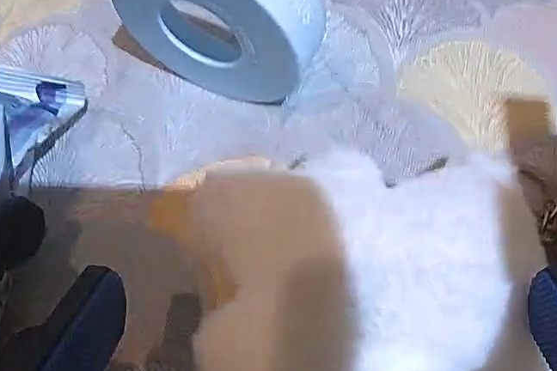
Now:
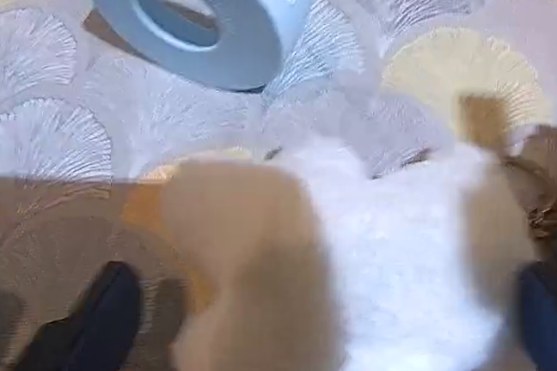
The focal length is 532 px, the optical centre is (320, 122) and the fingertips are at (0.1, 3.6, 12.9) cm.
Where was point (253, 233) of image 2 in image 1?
[272, 237]
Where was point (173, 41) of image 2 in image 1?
[197, 57]
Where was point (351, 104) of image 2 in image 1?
[366, 115]
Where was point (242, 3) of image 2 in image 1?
[261, 23]
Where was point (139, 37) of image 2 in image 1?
[166, 52]
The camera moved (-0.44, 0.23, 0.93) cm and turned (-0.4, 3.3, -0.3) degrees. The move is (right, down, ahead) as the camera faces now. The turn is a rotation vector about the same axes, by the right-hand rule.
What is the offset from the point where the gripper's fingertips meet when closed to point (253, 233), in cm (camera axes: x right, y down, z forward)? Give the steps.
Same point in image 1: (272, 237)
Lens distortion: small
With the camera's turn undone = (272, 237) rotated by (0.4, -3.3, 0.3) degrees = (240, 234)
Disparity in x = 240 - 253 = -13 px
Pixels from centre = 240 - 320 = -80 px
Depth = (focal length · move right - pixels from centre · move ahead) / disparity = (532 · (-0.44) - (-80) · 0.93) / (-13) = (-234.08 - (-74.4)) / (-13) = -159.68 / (-13) = 12.3 cm
Right of the camera = (x - centre x) · depth / focal length = (253 - 320) · 12.3 / 532 = -1.5 cm
Down from the camera = (y - centre y) · depth / focal length = (233 - 122) · 12.3 / 532 = 2.6 cm
Offset = (right, down, depth) - fingertips = (-1.5, 2.6, 12.3) - (0.1, 3.6, 12.9) = (-1.6, -1.0, -0.6) cm
Would closing now pinch that exact spot? maybe
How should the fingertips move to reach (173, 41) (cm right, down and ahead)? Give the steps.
Same point in image 1: (197, 57)
Lens distortion: too large to triangulate
Depth by eye ≈ 15.4 cm
Right of the camera ≈ -4.4 cm
Down from the camera ≈ -2.4 cm
Offset = (right, down, depth) - fingertips = (-4.4, -2.4, 15.4) - (0.1, 3.6, 12.9) = (-4.5, -6.0, 2.5) cm
Would closing now pinch that exact spot? no
